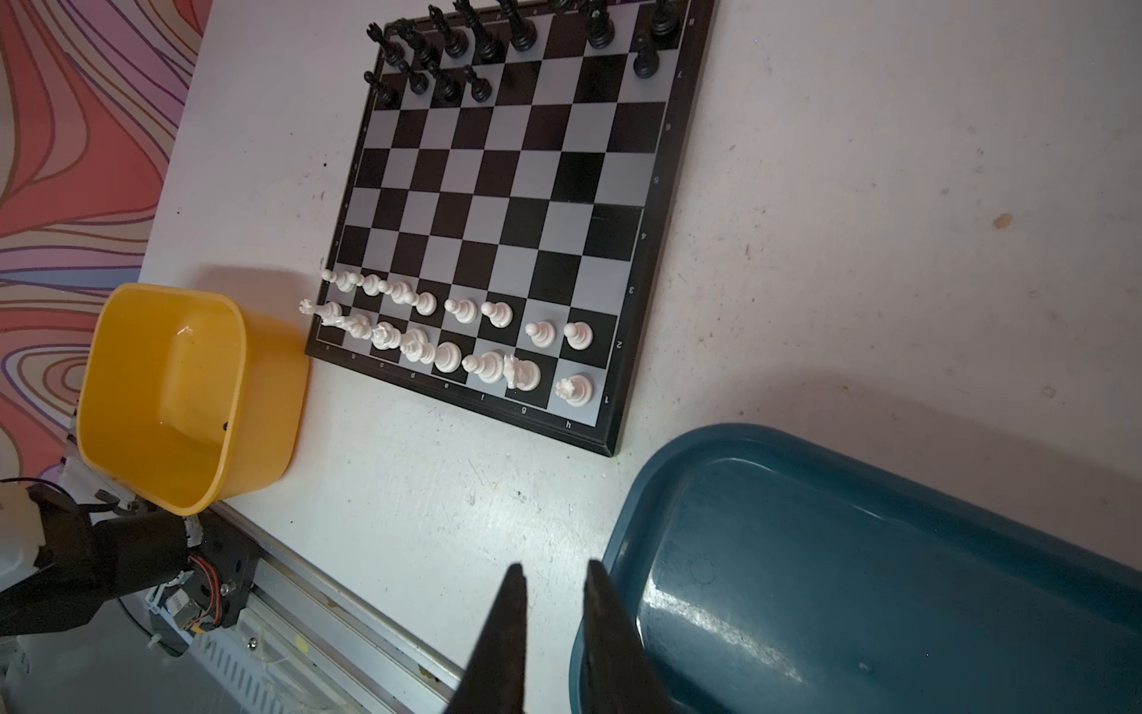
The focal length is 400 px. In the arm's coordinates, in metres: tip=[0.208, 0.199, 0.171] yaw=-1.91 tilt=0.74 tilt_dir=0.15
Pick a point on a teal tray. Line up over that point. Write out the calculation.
Teal tray: pixel (866, 588)
Going straight down, the gripper lands at: (628, 509)
Offset right in the picture ≈ 0.102 m
Offset up in the picture ≈ -0.038 m
Picture right, in the arm's axes = (cos(yaw), sin(yaw)) = (cos(-1.91), sin(-1.91)) = (-0.333, -0.943)
Picture up, in the arm's axes = (-sin(yaw), cos(yaw)) = (0.943, -0.333)
Move = offset right · picture right + offset up · picture up = 0.102 · (-0.333, -0.943) + (-0.038) · (0.943, -0.333) = (-0.070, -0.084) m
Target = tip + move = (0.208, 0.199) + (-0.070, -0.084) = (0.138, 0.115) m
Length of the move = √((-0.070)² + (-0.084)²) = 0.109 m
Already lined up (within 0.02 m)? 0.109 ≥ 0.02, so no
